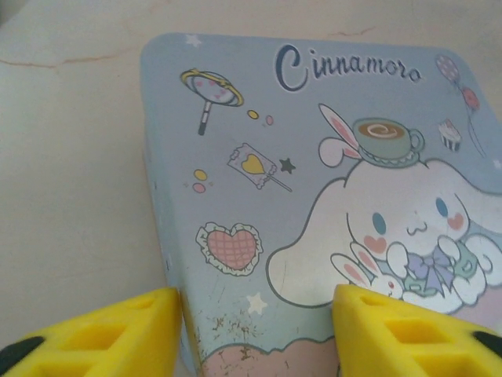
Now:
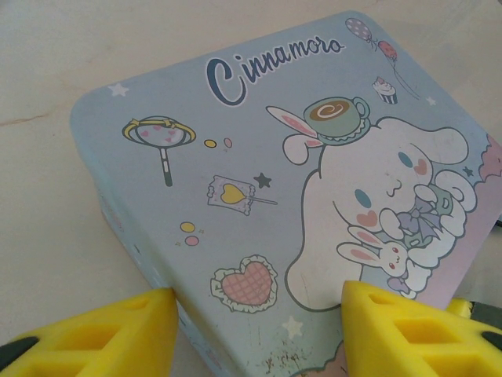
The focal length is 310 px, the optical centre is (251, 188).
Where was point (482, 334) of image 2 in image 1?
on the gripper
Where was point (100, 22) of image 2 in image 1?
out of view
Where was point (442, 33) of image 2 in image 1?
[489, 21]
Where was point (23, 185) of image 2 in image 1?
[92, 118]
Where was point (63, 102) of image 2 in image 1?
[126, 47]
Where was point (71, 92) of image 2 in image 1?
[134, 38]
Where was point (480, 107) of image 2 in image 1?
out of view
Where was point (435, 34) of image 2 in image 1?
[481, 21]
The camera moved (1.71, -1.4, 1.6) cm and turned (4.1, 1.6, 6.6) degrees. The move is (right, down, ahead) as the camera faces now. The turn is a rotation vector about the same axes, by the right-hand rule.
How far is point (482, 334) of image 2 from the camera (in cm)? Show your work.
In image 1: it moves with the camera, so can't triangulate
Depth by eye ≈ 6.3 cm
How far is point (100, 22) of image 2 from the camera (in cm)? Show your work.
In image 1: out of view, so can't triangulate
Depth by eye ≈ 20.9 cm
